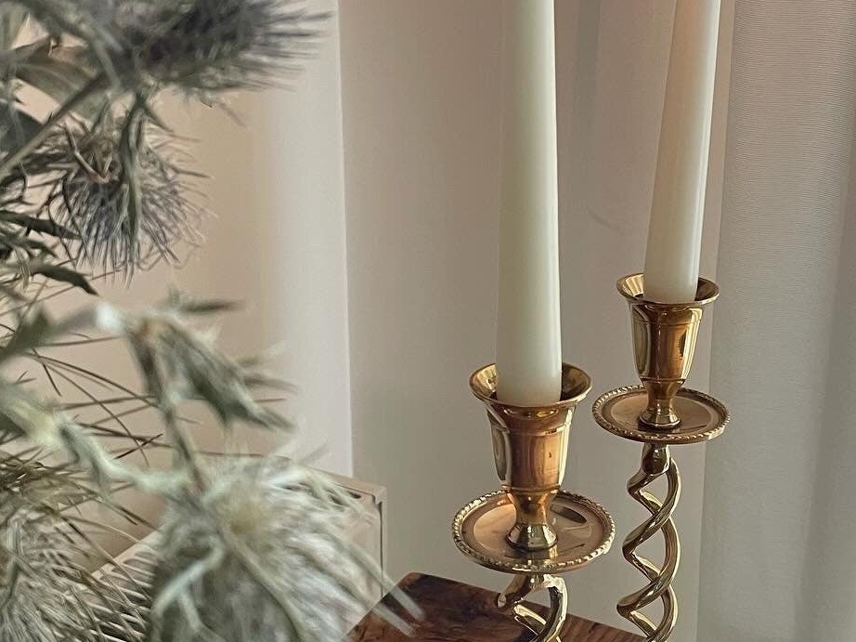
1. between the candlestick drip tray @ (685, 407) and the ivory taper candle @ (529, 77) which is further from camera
The candlestick drip tray
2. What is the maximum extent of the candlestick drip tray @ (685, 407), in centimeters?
5.6 cm
